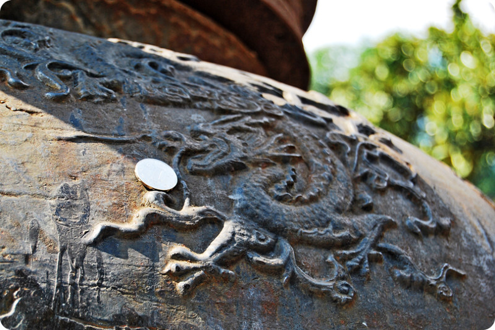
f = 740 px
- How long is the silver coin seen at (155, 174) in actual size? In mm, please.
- around 22 millimeters
